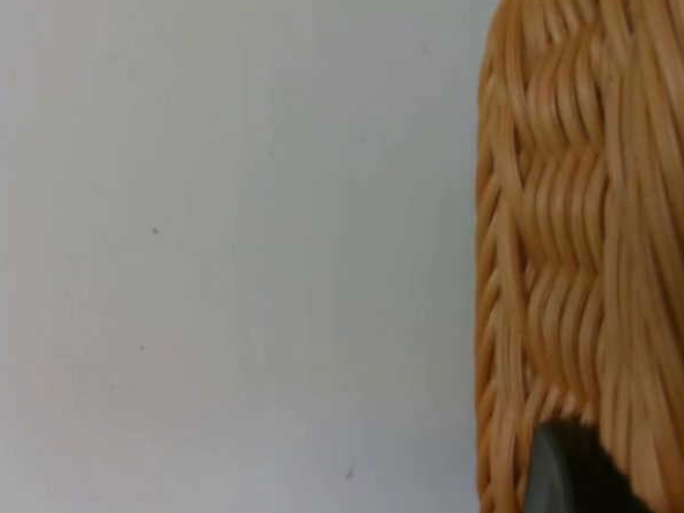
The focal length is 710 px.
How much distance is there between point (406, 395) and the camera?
9.68 inches

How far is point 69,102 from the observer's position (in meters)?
0.19

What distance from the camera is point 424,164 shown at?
24.4cm

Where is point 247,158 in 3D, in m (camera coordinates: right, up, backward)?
(-0.028, 0.029, -0.214)

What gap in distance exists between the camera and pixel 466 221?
0.25 meters

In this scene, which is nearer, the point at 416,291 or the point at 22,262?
the point at 22,262

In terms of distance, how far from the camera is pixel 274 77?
0.22 metres

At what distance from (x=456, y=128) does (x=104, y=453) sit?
0.15 metres

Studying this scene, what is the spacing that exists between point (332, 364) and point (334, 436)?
0.94 inches

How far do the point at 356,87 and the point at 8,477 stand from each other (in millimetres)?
151

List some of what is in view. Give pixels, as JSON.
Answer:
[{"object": "wicker wall", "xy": [590, 240]}]

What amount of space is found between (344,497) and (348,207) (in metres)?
0.10

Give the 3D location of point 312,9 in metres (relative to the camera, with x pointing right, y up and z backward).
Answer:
(-0.009, 0.076, -0.221)

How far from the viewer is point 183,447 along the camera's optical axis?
20.9 centimetres

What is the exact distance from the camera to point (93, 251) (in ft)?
0.64

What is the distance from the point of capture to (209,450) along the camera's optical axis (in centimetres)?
21.2
